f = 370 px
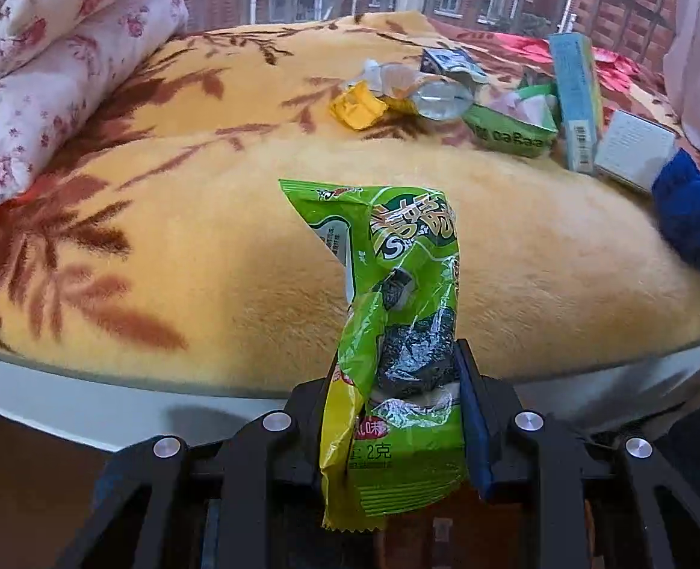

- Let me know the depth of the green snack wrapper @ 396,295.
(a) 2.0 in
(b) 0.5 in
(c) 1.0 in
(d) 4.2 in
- d
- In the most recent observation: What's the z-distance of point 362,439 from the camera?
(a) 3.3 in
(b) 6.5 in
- a
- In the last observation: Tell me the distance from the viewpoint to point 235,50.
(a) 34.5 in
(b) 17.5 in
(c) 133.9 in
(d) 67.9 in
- b
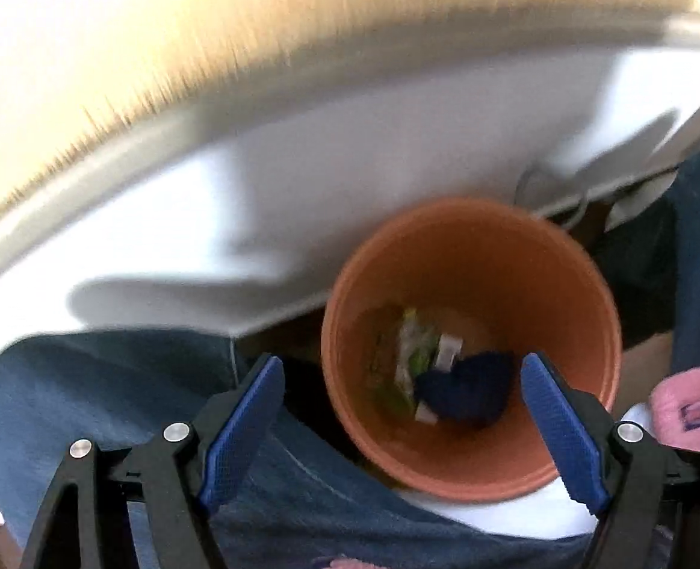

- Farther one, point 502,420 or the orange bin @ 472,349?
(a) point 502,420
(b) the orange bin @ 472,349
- b
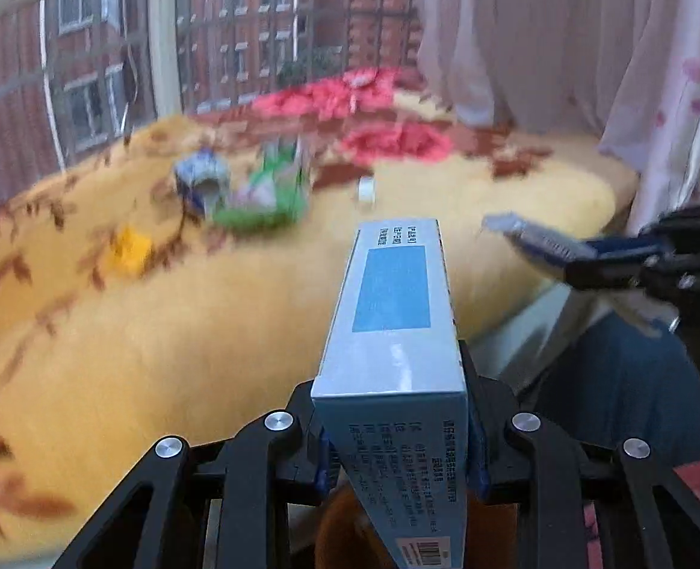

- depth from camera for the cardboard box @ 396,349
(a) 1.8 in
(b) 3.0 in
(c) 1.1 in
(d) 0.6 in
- b
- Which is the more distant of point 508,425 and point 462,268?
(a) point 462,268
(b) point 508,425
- a
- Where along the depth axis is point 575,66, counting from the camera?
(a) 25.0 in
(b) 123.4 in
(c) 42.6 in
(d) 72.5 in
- a
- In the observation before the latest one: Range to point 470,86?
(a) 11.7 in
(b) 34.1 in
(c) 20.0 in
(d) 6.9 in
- d
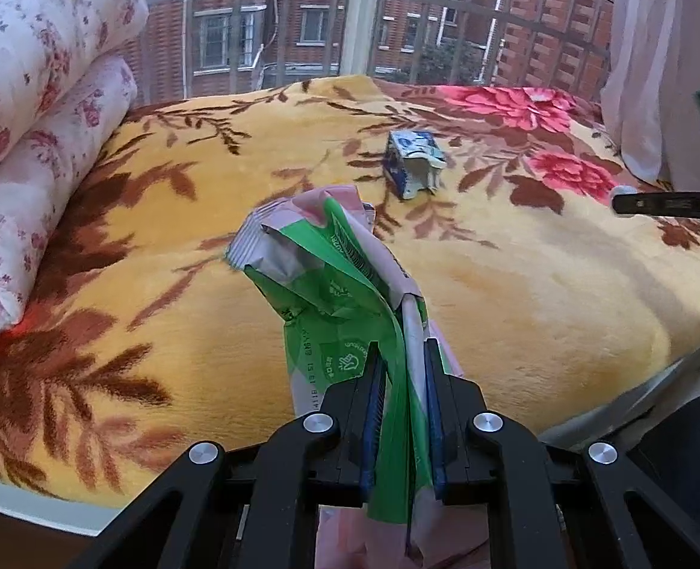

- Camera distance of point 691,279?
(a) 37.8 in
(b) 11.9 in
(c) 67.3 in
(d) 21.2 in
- b
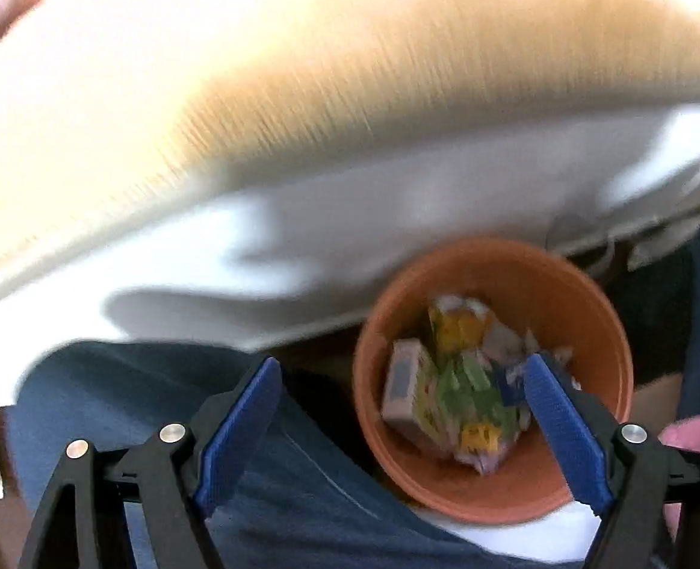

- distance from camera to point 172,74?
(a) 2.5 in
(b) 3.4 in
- b
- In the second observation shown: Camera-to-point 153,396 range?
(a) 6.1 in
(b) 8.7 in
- a
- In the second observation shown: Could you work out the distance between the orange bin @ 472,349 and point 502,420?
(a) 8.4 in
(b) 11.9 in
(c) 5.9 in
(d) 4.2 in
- d
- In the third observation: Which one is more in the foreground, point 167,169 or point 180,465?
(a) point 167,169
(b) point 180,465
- b
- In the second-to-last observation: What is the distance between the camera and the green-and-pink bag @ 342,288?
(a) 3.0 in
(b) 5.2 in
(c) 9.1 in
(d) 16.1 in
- b
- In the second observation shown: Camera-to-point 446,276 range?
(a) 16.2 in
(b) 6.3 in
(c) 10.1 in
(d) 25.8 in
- a
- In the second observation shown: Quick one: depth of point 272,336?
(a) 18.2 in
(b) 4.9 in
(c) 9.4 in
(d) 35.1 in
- a
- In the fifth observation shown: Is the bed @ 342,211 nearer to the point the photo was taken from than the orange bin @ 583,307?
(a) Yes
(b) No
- a
